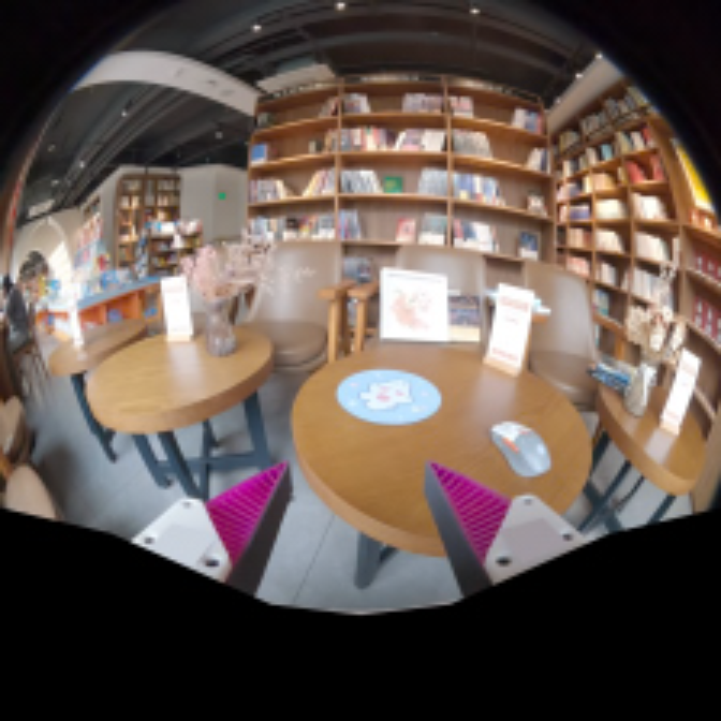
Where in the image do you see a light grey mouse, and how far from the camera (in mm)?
(519, 445), 354 mm

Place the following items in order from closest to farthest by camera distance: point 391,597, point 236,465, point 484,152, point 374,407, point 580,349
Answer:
point 374,407 < point 391,597 < point 236,465 < point 580,349 < point 484,152

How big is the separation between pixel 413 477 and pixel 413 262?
1.114 m

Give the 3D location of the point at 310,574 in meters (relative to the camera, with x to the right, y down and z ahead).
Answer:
(-0.144, 0.617, 0.620)

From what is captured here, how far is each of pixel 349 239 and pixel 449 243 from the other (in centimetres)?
78.1

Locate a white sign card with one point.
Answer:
(416, 307)

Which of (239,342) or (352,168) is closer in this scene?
(239,342)

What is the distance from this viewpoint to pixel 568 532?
0.205 feet

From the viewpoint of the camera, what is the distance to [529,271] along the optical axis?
3.733ft

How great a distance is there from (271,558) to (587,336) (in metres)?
1.641

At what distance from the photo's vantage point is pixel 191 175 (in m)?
4.276

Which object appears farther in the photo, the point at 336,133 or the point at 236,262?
the point at 336,133

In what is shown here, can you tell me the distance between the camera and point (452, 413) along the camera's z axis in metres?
0.492

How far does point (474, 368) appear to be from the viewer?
67.6 centimetres

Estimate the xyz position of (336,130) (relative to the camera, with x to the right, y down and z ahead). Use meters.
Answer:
(-0.195, -1.825, 1.674)

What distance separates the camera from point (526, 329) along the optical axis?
1.970 feet

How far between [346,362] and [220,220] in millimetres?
6320

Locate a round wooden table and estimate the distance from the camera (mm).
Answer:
[387, 468], 369 mm

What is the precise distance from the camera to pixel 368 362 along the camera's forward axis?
0.686 metres

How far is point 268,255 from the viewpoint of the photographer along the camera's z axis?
0.624m
